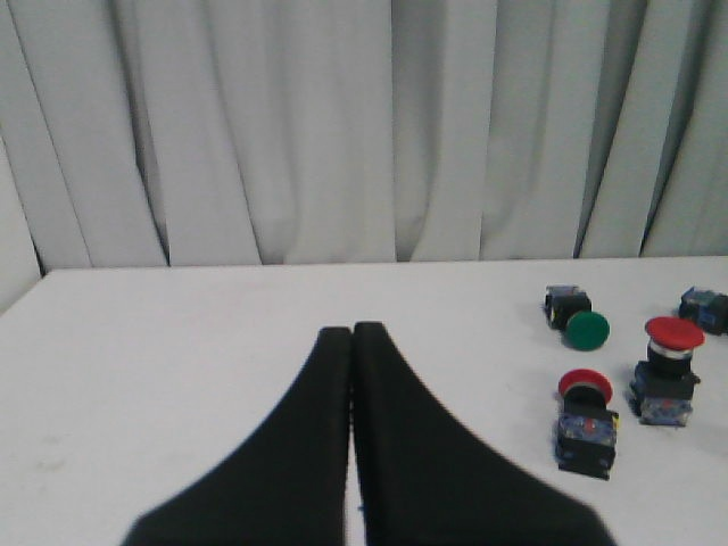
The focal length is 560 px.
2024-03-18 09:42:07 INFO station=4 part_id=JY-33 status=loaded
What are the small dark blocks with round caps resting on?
They are resting on a white tabletop.

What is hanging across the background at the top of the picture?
It is a pale grey curtain with vertical folds.

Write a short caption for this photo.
Push buttons on a white table

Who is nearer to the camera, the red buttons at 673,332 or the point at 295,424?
The point at 295,424

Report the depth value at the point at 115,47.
23.3 inches

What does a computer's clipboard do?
It temporarily holds copied or cut content so it can be pasted elsewhere.

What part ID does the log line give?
JY-33

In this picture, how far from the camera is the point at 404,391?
3.6 inches

